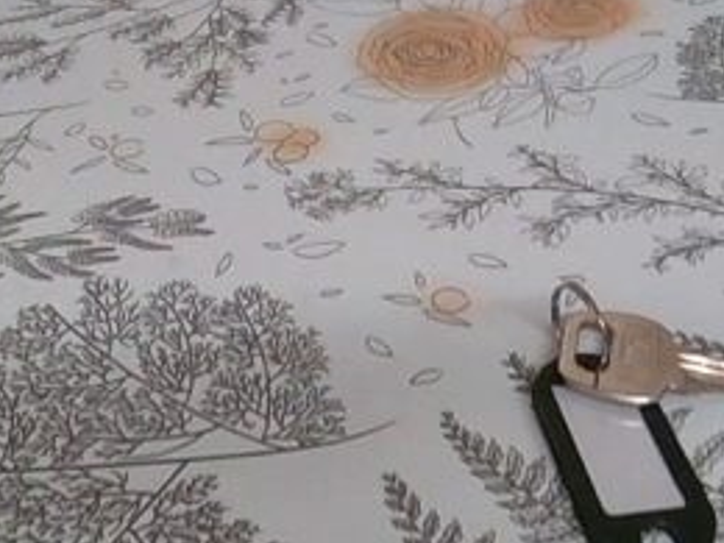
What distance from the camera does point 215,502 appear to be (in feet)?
0.640

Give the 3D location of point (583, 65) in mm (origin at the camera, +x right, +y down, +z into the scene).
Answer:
(55, -52, 292)

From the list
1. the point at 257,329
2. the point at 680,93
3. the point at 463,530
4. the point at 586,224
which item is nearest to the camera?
the point at 463,530

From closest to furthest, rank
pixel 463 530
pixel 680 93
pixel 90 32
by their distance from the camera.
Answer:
pixel 463 530 → pixel 680 93 → pixel 90 32

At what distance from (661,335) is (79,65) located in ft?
0.572

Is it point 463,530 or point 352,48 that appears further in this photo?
point 352,48

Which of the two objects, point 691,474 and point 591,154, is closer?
point 691,474

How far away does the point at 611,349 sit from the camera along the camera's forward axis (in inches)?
8.56

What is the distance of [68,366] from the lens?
219 mm

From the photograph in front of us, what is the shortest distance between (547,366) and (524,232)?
41 millimetres

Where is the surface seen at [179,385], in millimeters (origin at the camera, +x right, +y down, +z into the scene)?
(-37, 23, 216)

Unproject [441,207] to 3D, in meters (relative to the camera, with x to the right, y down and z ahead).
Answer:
(0.017, -0.014, 0.253)

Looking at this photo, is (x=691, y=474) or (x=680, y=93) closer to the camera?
(x=691, y=474)

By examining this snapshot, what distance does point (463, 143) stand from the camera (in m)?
0.270

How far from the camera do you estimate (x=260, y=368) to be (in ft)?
0.717

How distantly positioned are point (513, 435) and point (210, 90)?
0.441ft

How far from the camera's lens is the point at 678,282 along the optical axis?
0.234m

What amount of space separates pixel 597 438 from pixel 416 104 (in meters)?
0.111

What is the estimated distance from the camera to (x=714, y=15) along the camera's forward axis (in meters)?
0.306

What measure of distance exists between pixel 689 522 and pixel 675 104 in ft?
0.401

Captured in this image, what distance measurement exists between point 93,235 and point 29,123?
5.2 cm

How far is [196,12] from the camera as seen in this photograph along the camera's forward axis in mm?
319

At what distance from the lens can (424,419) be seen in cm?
20.8
